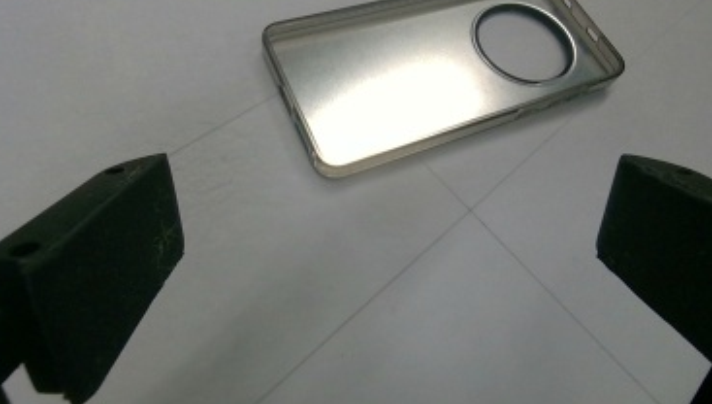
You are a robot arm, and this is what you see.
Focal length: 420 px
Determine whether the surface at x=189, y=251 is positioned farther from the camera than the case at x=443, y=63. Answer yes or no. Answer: no
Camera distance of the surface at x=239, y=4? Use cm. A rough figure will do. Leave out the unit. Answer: 20
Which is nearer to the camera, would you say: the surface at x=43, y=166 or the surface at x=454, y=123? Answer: surface at x=43, y=166
